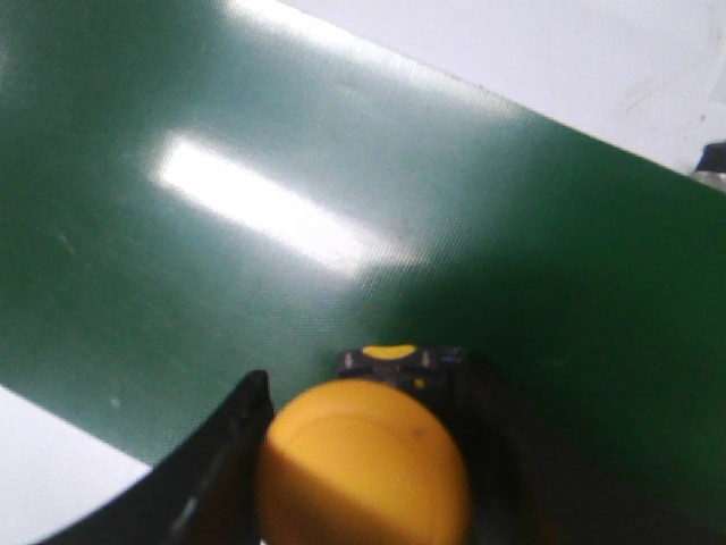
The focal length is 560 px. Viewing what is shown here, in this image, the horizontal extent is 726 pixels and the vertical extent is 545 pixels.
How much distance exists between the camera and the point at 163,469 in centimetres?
7.7

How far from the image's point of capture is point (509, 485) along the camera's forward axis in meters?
0.072

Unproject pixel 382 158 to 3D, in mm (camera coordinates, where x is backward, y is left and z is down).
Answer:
(-168, -7, -30)

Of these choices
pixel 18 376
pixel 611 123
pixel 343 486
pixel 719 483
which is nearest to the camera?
pixel 343 486

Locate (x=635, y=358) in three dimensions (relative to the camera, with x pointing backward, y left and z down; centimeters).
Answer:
(-15.8, -7.8, 2.8)

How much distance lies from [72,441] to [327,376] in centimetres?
15.2

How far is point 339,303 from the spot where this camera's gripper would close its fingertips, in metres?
0.056

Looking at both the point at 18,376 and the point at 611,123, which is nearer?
the point at 18,376

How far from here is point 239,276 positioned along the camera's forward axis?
6.76 inches

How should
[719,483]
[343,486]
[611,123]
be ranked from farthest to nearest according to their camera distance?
1. [611,123]
2. [719,483]
3. [343,486]

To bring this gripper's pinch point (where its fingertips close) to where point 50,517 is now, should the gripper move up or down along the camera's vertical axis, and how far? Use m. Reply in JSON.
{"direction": "down", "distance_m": 0.083}

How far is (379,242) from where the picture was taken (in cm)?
16.8

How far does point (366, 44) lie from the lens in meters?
0.170

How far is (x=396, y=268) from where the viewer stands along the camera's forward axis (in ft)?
0.547

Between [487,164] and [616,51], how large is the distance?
0.113 m

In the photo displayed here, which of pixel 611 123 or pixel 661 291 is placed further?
pixel 611 123

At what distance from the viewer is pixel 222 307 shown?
172 millimetres

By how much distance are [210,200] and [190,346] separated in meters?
0.046

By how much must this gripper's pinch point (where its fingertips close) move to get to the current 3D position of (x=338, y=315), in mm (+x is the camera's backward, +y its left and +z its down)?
(-51, 9, -15)

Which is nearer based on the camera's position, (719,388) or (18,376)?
(719,388)

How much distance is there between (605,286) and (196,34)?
145 mm

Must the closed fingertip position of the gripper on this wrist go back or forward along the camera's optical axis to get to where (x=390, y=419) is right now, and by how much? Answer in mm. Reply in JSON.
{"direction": "back", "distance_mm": 26}

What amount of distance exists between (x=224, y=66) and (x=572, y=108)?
14.3cm

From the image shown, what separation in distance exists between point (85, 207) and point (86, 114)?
30mm

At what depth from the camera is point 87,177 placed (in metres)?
0.179

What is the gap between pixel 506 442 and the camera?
8.4 cm

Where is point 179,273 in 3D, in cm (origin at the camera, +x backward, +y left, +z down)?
(-17.4, 5.6, 0.4)
